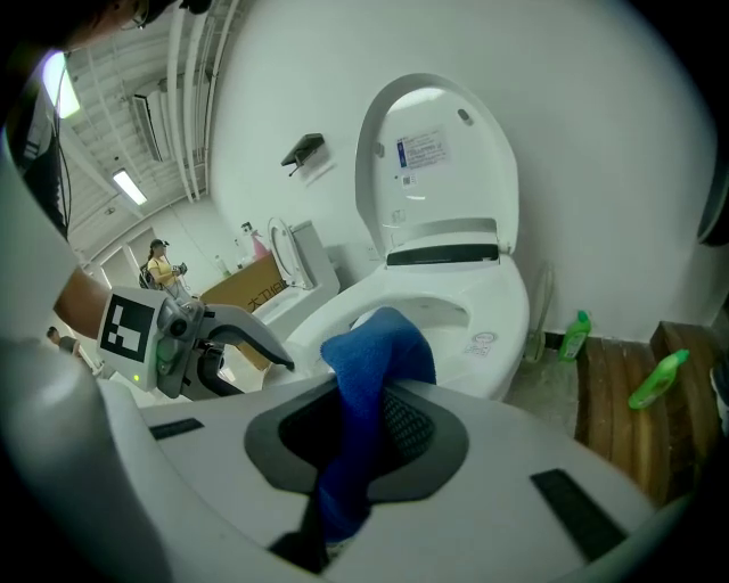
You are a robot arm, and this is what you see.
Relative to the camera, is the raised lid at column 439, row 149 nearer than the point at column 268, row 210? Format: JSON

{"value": true}

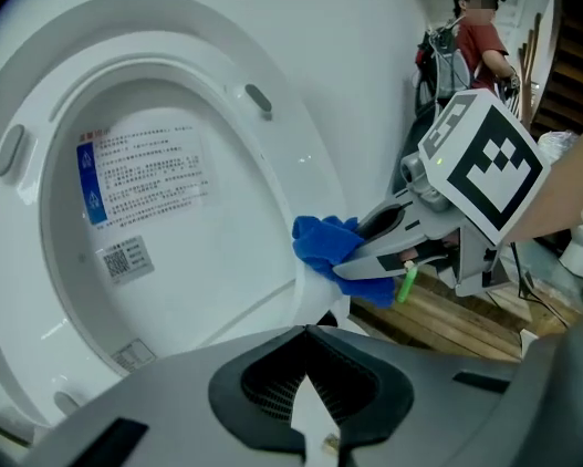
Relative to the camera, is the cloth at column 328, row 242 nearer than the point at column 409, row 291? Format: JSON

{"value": true}

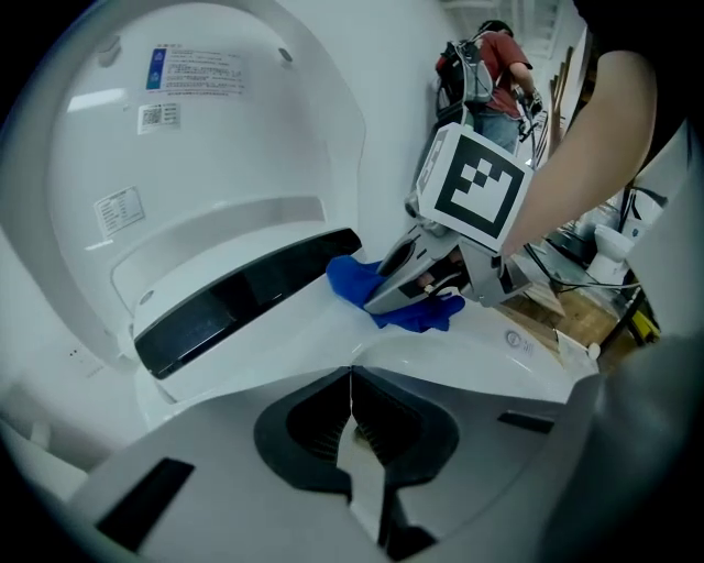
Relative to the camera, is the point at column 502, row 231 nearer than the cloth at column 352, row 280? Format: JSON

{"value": true}

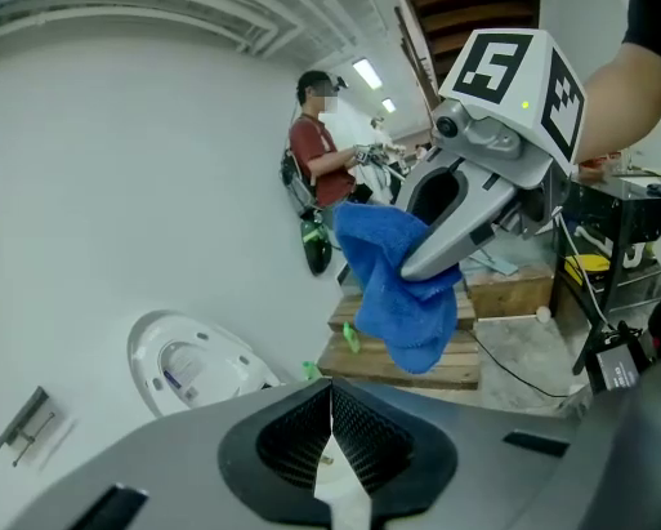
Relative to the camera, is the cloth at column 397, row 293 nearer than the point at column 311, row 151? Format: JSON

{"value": true}

